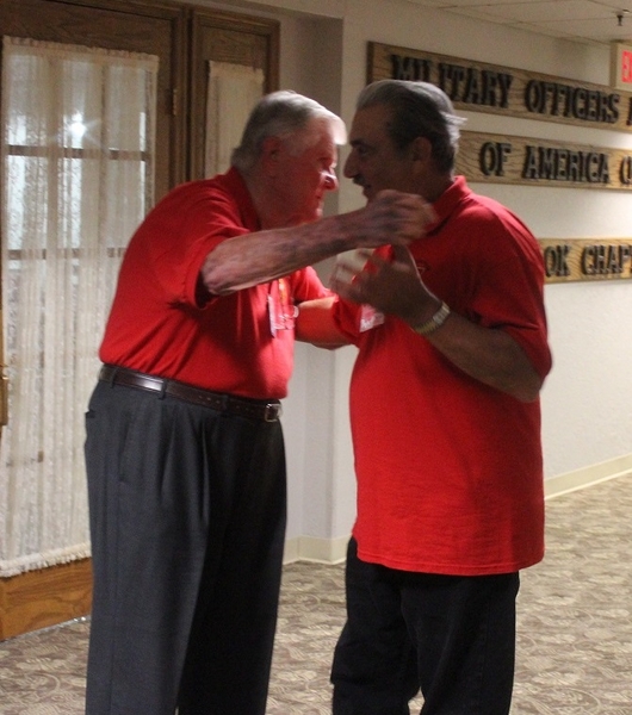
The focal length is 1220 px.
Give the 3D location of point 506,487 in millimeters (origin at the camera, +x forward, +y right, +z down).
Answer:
(2234, 348, 239)

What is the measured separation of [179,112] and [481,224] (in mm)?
2321

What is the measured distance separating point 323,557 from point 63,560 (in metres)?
1.27

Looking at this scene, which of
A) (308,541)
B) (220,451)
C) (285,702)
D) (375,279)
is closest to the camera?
(375,279)

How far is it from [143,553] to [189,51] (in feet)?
7.97

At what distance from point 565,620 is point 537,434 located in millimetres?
2284

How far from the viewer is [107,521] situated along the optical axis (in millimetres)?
2422

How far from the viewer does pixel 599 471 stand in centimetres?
684

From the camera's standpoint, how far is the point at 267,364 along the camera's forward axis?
8.05ft

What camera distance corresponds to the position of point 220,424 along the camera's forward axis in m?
2.39

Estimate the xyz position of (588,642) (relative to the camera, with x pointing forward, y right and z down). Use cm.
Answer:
(415, 93, 97)

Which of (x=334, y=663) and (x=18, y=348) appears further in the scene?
(x=18, y=348)

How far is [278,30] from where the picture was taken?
468cm

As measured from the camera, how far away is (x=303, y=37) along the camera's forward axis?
15.8 feet

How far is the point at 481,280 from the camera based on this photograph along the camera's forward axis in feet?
7.18

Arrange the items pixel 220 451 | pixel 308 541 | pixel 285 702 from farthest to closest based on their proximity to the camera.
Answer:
pixel 308 541 > pixel 285 702 > pixel 220 451

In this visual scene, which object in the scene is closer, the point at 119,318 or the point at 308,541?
the point at 119,318

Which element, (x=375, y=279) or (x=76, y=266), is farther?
(x=76, y=266)

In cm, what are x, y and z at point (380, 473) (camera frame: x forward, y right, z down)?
(229, 12, 22)

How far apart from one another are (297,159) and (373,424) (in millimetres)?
535

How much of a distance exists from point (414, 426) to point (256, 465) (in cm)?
40

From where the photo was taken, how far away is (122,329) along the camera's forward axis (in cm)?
238

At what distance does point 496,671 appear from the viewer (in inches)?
89.7
